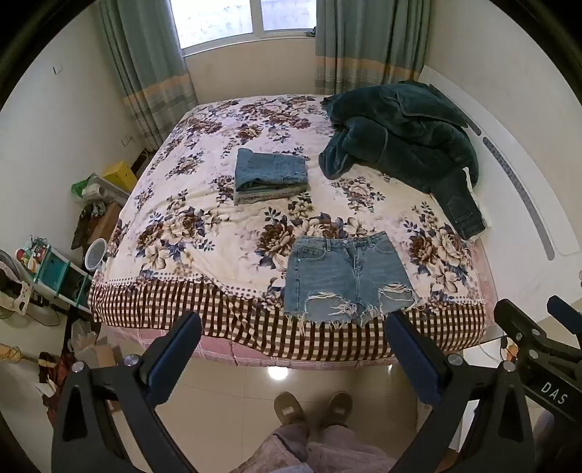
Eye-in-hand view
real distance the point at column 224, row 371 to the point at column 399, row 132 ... 156.5 centimetres
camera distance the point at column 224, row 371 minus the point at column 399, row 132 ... 14.2 centimetres
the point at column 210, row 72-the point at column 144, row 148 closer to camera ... the point at column 210, row 72
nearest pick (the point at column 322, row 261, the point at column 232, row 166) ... the point at column 322, row 261
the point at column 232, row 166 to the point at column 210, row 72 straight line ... 133.0 centimetres
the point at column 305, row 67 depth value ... 147.6 centimetres
